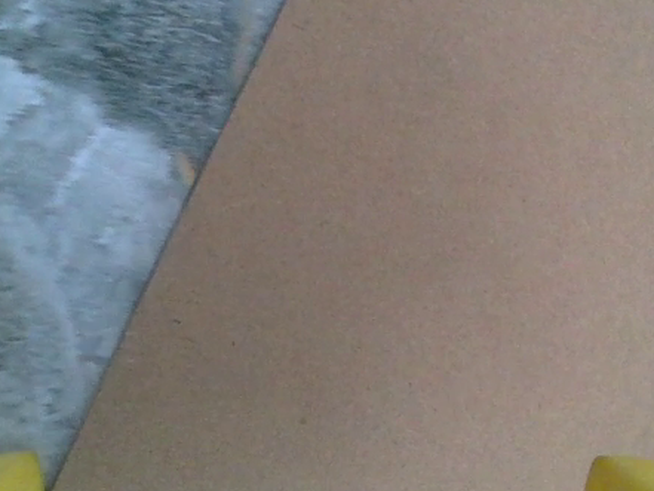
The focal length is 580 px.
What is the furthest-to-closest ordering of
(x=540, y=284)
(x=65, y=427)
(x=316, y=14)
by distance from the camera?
1. (x=540, y=284)
2. (x=316, y=14)
3. (x=65, y=427)

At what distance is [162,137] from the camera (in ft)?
0.327

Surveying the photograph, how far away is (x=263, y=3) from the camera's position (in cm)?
10.9

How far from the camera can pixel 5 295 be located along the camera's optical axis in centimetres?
8.9

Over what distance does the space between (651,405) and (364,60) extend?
12.2cm

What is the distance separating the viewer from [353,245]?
11.8 cm

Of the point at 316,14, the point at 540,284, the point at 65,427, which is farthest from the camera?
the point at 540,284

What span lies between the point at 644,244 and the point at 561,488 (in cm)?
6.8

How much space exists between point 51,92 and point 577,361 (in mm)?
131

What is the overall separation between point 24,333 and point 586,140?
5.23 inches

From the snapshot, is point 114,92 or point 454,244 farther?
point 454,244

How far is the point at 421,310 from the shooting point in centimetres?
12.5

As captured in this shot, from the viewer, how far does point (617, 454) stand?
153 millimetres

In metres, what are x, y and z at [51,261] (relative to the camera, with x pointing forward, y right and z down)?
(0.092, -0.044, 0.003)

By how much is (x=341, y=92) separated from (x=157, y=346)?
6.0cm

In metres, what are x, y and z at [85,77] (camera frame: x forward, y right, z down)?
(0.094, -0.039, -0.027)

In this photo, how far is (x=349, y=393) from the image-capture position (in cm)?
11.7

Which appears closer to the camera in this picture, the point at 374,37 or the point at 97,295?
the point at 97,295

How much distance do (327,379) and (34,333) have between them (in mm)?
54

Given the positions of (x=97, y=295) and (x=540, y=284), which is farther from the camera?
(x=540, y=284)

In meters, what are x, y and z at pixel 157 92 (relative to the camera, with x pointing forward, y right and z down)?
(0.099, -0.029, -0.026)

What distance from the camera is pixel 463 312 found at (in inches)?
5.13

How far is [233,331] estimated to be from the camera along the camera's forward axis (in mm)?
106
